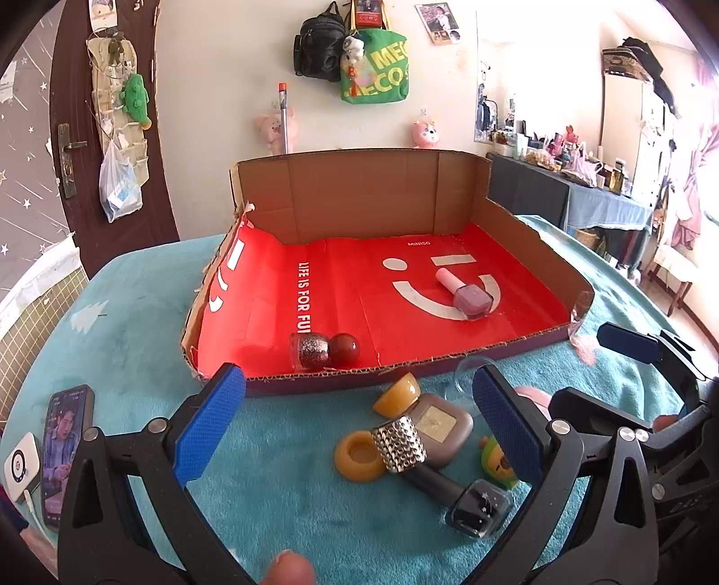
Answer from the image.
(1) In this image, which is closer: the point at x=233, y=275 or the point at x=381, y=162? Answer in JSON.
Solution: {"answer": "point at x=233, y=275"}
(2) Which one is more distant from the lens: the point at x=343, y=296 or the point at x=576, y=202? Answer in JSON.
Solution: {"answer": "point at x=576, y=202"}
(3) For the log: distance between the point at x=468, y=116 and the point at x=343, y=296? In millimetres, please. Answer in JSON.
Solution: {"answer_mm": 1519}
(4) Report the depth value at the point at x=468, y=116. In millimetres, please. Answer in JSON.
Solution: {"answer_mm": 1267}
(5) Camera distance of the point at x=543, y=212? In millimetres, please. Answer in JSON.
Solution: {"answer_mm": 1041}
